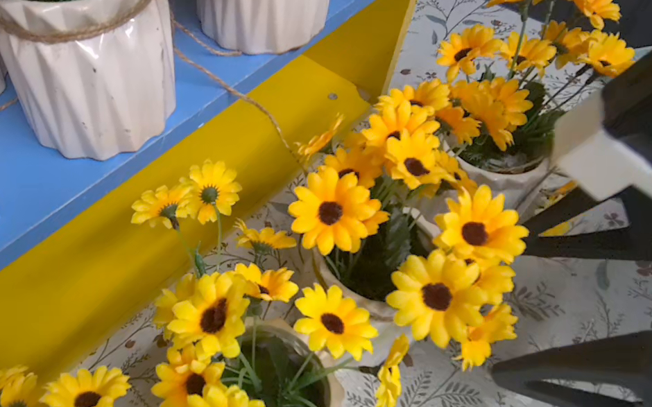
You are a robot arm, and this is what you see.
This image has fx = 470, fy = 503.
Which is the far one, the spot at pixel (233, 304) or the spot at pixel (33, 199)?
The spot at pixel (33, 199)
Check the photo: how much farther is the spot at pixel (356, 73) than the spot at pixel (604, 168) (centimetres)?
29.7 centimeters
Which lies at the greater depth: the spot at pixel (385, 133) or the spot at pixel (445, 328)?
The spot at pixel (385, 133)
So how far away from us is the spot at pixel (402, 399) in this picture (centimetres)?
34.2 centimeters
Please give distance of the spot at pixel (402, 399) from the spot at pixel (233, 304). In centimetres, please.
20.4 centimeters
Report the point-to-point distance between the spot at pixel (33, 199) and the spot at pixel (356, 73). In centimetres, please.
37.1 centimeters
